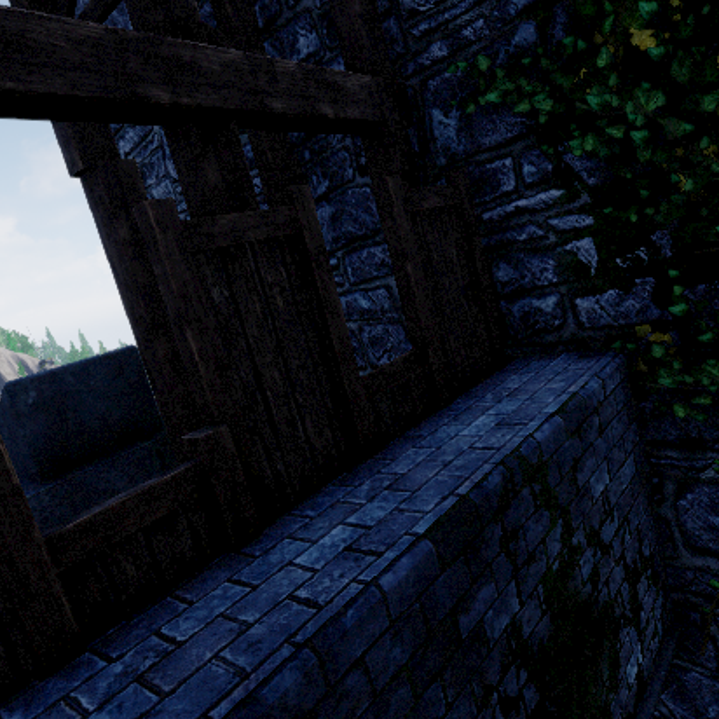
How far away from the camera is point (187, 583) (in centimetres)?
248

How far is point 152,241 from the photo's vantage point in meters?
2.60

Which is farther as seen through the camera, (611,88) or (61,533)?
(611,88)

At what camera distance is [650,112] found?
3897 millimetres

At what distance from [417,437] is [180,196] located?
20.9ft

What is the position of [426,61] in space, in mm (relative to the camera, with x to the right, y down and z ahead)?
(573, -2585, 5081)

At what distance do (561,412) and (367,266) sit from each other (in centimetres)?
325

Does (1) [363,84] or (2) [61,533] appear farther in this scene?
(1) [363,84]

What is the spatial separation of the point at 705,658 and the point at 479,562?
3.68 m

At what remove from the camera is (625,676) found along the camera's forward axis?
3961 millimetres

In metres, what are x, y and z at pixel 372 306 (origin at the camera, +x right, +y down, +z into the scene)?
(0.13, -0.58, 6.38)

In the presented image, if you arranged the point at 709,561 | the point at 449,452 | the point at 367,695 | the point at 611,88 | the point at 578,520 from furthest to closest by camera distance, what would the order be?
the point at 709,561, the point at 611,88, the point at 578,520, the point at 449,452, the point at 367,695

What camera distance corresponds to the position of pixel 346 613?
2.00 meters

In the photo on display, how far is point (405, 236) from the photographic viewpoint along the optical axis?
4023mm

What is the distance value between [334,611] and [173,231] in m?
1.83

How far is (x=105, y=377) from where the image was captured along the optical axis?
562cm

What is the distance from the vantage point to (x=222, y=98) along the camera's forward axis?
3.43 metres

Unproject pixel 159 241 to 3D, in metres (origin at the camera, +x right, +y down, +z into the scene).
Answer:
(-0.93, -0.53, 2.57)

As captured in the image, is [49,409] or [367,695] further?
[49,409]

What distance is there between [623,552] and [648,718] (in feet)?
4.06

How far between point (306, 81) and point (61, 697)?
3942 mm

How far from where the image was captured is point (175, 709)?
5.50ft

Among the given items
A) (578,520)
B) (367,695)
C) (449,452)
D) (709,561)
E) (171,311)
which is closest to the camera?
(367,695)
